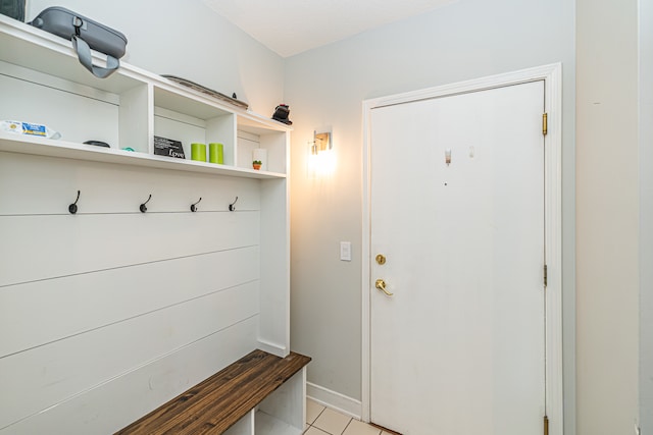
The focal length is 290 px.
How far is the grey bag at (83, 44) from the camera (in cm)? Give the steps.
Edge pixels: (44, 9), (118, 68)
Physical size ≈ 31.5 cm
Size in pixels = √((118 - 44)² + (68 - 9)²) = 95 px
Depth = focal length × physical size / size in pixels = 290 × 31.5 / 95 = 96.2 cm
